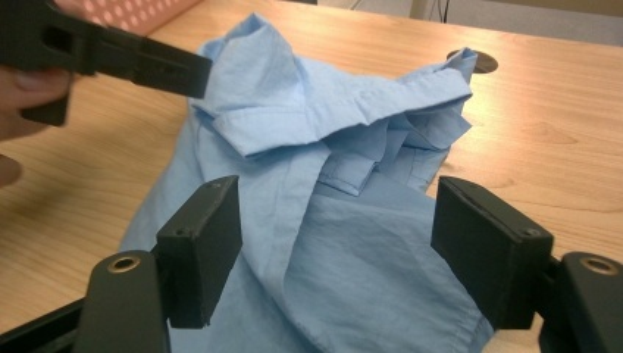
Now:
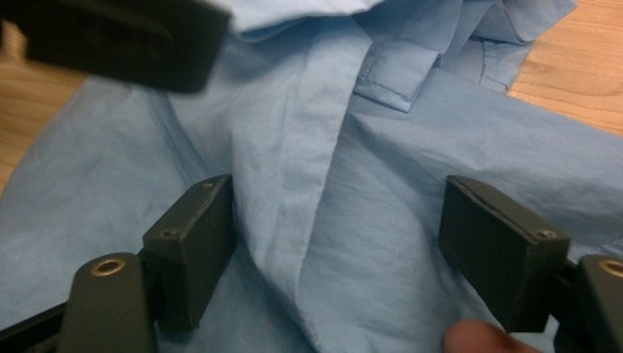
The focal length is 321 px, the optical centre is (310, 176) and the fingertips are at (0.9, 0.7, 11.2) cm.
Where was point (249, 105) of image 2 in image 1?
[255, 193]
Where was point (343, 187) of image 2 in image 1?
[312, 238]
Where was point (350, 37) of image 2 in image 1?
[316, 151]
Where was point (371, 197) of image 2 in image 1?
[330, 245]
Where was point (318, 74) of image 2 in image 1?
[296, 173]
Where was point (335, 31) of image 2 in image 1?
[307, 148]
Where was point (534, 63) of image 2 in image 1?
[450, 165]
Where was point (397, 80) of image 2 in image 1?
[350, 176]
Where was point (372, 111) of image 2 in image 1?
[335, 195]
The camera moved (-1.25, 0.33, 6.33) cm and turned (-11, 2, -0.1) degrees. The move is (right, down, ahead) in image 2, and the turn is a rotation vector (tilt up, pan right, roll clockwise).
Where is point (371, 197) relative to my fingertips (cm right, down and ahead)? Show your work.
Match in image 1: (330, 245)
Lens distortion: small
With the camera's turn undone = (330, 245) rotated by (11, -2, 0.1) degrees = (318, 182)
Disparity in x = 318 - 371 = -53 px
Pixels from centre = 318 - 310 = 8 px
Depth = (focal length · move right - pixels from centre · move ahead) / disparity = (321 · (-1.25) - 8 · 6.33) / (-53) = (-401.25 - 50.64) / (-53) = -451.89 / (-53) = 8.5 cm
Right of the camera = (x - centre x) · depth / focal length = (371 - 310) · 8.5 / 321 = 1.6 cm
Down from the camera = (y - centre y) · depth / focal length = (197 - 176) · 8.5 / 321 = 0.6 cm
From the fingertips = (right, down, depth) - fingertips = (1.6, 0.6, 8.5) - (0.9, 0.7, 11.2) = (0.7, -0.1, -2.7) cm
Between the fingers? maybe
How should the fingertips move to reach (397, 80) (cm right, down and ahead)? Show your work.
Match in image 1: (350, 176)
Lens distortion: small
With the camera's turn undone = (350, 176) rotated by (11, -2, 0.1) degrees = (339, 114)
Disparity in x = 339 - 397 = -58 px
Pixels from centre = 339 - 310 = 29 px
Depth = (focal length · move right - pixels from centre · move ahead) / disparity = (321 · (-1.25) - 29 · 6.33) / (-58) = (-401.25 - 183.57) / (-58) = -584.82 / (-58) = 10.1 cm
Right of the camera = (x - centre x) · depth / focal length = (397 - 310) · 10.1 / 321 = 2.7 cm
Down from the camera = (y - centre y) · depth / focal length = (80 - 176) · 10.1 / 321 = -3.0 cm
From the fingertips = (right, down, depth) - fingertips = (2.7, -3.0, 10.1) - (0.9, 0.7, 11.2) = (1.8, -3.7, -1.1) cm
Between the fingers? no
